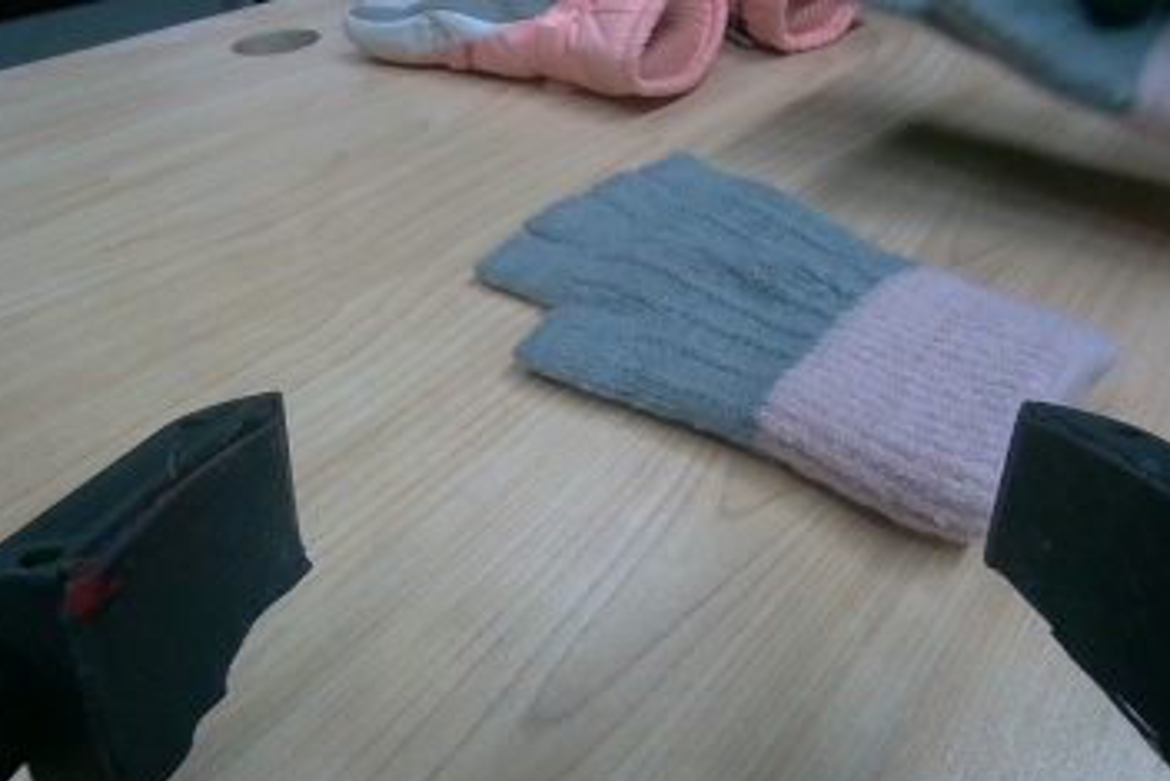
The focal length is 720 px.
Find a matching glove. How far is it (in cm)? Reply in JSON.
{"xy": [619, 48], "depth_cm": 29.9}
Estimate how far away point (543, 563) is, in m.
0.148
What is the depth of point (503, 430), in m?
0.176
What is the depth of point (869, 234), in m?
0.238
